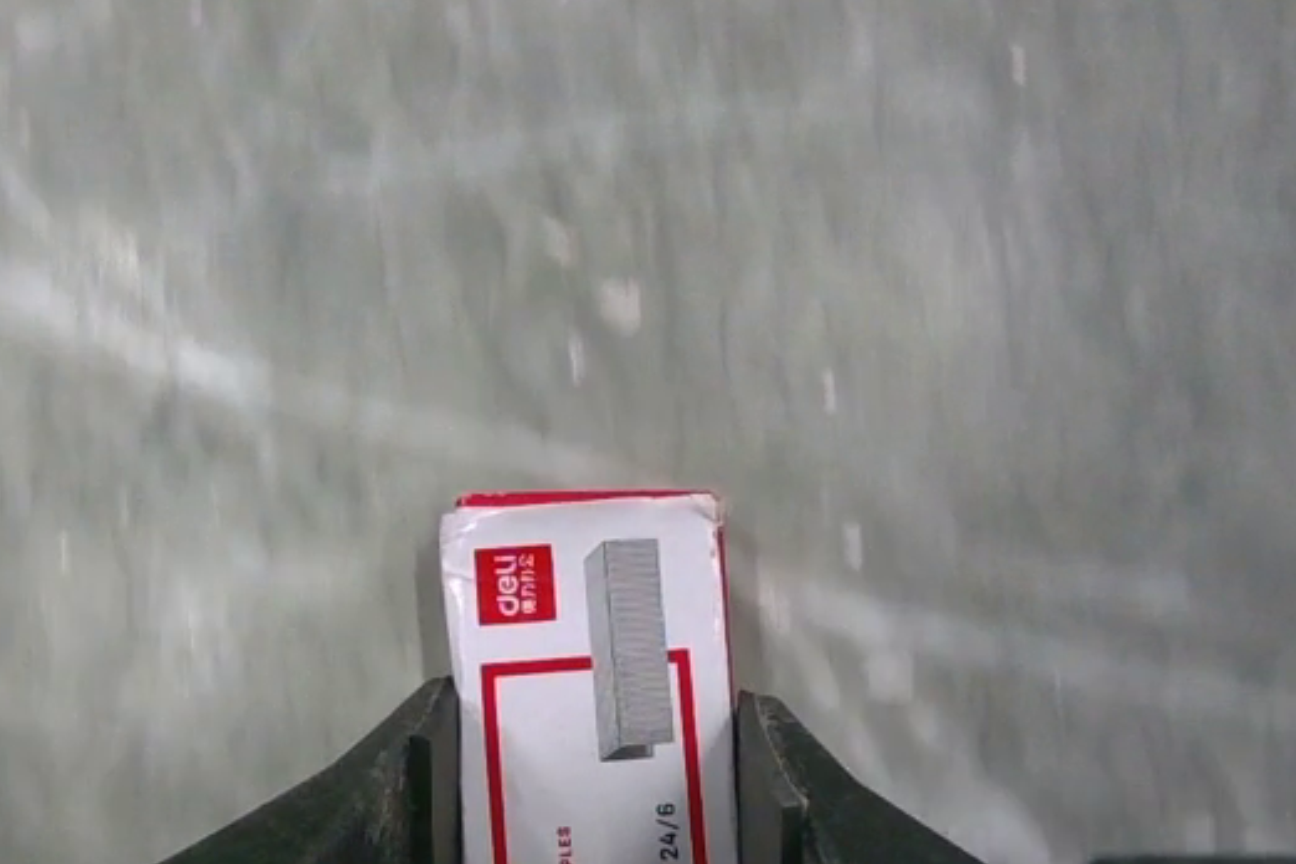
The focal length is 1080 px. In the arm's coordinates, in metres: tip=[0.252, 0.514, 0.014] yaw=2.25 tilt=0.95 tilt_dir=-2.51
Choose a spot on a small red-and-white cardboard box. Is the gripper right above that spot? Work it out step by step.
Small red-and-white cardboard box: at (582, 574)
Going straight down, the gripper lands at: (608, 718)
Offset right in the picture ≈ -0.003 m
Offset up in the picture ≈ 0.019 m
Picture right, in the arm's axes = (cos(yaw), sin(yaw)) = (cos(2.25), sin(2.25)) = (-0.628, 0.778)
Picture up, in the arm's axes = (-sin(yaw), cos(yaw)) = (-0.778, -0.628)
Move = offset right × picture right + offset up × picture up = -0.003 × (-0.628, 0.778) + 0.019 × (-0.778, -0.628) = (-0.013, -0.014) m
New position = tip + move = (0.252, 0.514) + (-0.013, -0.014) = (0.239, 0.500) m
Length of the move = √((-0.013)² + (-0.014)²) = 0.019 m
Lined up (within 0.02 m)? 0.019 < 0.02, so yes
